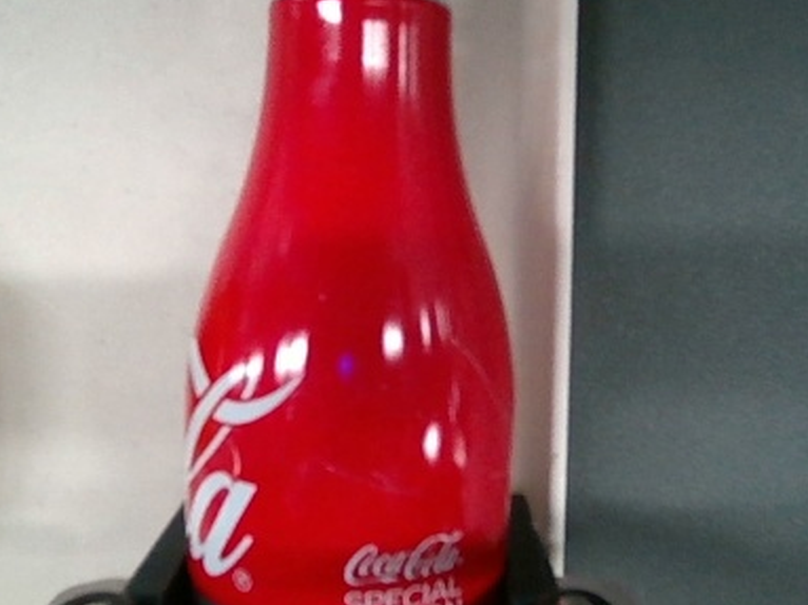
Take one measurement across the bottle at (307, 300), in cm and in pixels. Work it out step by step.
Real size ~ 4.2 cm
Edge pixels: (203, 300), (498, 300)
Apparent size = 498 - 203 = 295 px
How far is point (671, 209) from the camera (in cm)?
16.6
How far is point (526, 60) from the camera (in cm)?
16.3
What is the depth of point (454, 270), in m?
0.111
